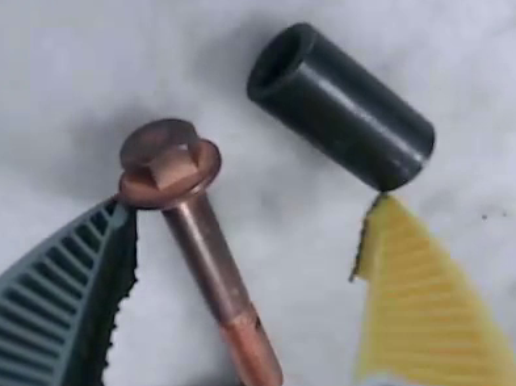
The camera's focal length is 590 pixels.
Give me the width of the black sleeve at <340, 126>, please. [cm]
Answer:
1.8 cm
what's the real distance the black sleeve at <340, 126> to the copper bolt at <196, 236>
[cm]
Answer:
3.6 cm
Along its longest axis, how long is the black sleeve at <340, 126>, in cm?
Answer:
4.0 cm
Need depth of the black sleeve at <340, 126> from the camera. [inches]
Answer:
4.5 in
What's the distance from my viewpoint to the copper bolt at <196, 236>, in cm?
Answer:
11.9 cm
